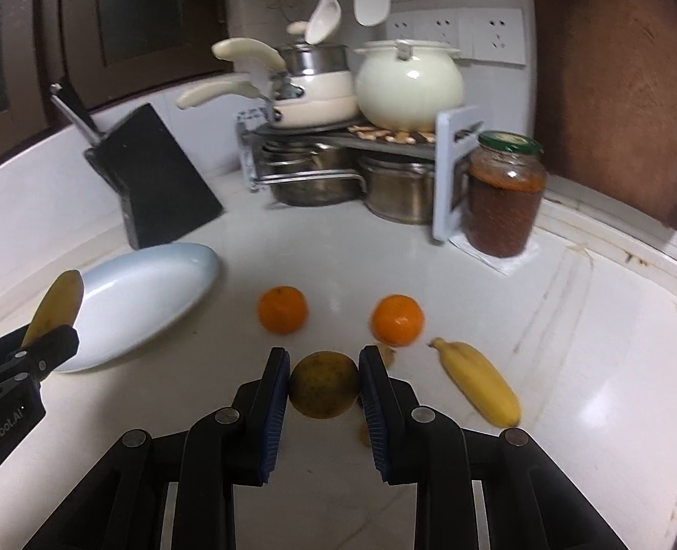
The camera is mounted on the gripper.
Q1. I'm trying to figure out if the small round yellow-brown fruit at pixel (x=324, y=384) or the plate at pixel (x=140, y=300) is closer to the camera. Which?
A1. small round yellow-brown fruit

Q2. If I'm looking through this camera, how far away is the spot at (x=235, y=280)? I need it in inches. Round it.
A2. 14

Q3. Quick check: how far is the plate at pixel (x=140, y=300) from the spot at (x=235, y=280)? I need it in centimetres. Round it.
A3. 13

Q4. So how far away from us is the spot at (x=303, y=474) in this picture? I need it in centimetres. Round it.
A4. 18

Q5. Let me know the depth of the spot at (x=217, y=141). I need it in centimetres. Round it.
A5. 55

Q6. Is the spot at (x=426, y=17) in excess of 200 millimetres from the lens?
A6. Yes.

